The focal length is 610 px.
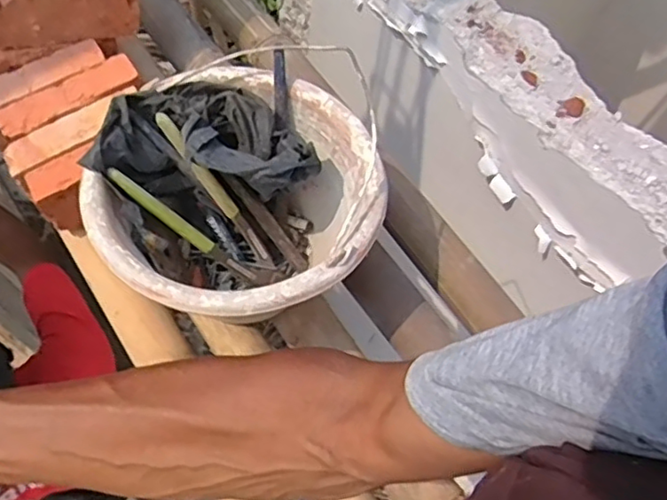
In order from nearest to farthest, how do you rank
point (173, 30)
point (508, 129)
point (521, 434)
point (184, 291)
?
point (521, 434)
point (184, 291)
point (173, 30)
point (508, 129)

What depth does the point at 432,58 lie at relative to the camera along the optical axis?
1.114 m

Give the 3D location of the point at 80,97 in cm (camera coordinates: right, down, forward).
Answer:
(-27.7, -16.7, 65.7)

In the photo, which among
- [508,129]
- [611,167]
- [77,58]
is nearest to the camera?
[77,58]

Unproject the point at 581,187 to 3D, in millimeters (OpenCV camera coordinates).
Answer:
(389, -98, 968)

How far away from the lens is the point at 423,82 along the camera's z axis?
1.197 metres

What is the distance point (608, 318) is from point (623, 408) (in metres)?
0.048

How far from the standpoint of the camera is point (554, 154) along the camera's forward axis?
38.64 inches

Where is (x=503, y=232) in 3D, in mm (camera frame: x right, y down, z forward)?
(332, -34, 1202)

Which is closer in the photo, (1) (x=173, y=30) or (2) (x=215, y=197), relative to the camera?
(2) (x=215, y=197)

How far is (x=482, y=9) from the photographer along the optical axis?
1.078 m

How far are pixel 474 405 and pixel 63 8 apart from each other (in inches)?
25.16

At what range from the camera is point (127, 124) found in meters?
0.532

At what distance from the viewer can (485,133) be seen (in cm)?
110.1

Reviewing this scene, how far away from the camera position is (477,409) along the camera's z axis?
242mm

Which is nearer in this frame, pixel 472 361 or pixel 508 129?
pixel 472 361

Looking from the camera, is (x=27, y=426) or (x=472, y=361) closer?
(x=472, y=361)

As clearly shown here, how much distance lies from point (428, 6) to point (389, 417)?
0.957 metres

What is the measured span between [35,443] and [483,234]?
104.4 centimetres

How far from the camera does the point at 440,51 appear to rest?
1.091 metres

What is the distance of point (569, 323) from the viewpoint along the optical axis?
0.242 m

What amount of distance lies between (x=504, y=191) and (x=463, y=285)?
53.2 cm

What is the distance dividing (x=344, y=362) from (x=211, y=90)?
345 millimetres
